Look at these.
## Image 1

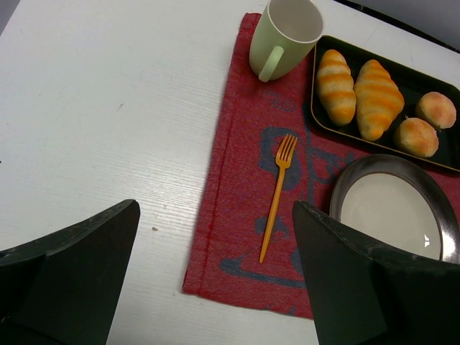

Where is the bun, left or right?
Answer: right
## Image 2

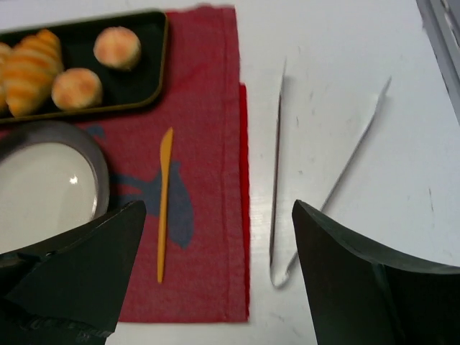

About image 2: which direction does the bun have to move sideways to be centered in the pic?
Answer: right
